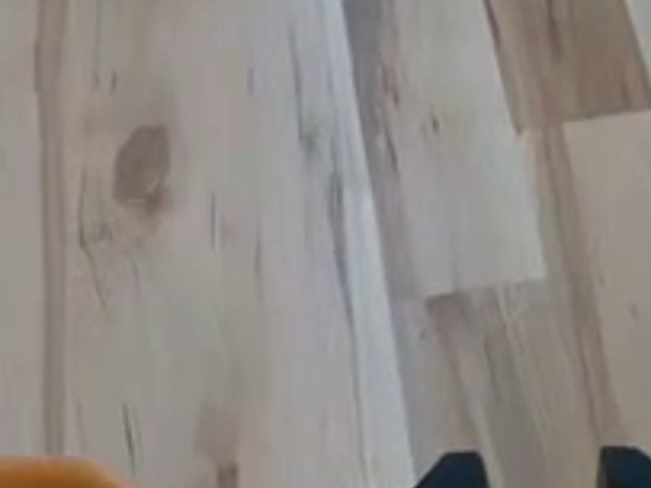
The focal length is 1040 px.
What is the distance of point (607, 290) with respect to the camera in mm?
274

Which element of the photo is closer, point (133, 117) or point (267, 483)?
point (267, 483)

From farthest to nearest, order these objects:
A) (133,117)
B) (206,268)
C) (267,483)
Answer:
1. (133,117)
2. (206,268)
3. (267,483)

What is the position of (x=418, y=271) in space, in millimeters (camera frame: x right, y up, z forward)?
(26, -8, 286)

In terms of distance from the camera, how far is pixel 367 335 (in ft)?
0.913

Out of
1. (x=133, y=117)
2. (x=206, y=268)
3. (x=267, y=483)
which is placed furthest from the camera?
(x=133, y=117)

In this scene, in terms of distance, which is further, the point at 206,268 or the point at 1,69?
the point at 1,69

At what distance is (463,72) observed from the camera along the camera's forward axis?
0.320 meters

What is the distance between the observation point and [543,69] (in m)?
0.316

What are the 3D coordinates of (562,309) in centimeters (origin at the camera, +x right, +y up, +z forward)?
(6.4, -1.8, 27.3)

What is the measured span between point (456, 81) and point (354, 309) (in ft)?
0.269

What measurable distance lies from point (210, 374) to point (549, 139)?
0.118 meters

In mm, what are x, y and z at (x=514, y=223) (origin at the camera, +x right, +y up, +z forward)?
(54, 6, 289)

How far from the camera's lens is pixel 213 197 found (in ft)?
1.013

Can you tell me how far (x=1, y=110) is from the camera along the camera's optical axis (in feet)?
1.107

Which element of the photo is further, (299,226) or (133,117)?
(133,117)

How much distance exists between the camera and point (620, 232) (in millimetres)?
283

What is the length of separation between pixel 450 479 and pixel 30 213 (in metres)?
0.243

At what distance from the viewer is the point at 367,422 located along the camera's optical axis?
26.6 cm

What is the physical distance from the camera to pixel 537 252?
28.4 cm

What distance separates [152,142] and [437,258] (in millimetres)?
96

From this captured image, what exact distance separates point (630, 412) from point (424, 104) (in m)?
0.113

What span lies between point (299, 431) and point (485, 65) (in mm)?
128
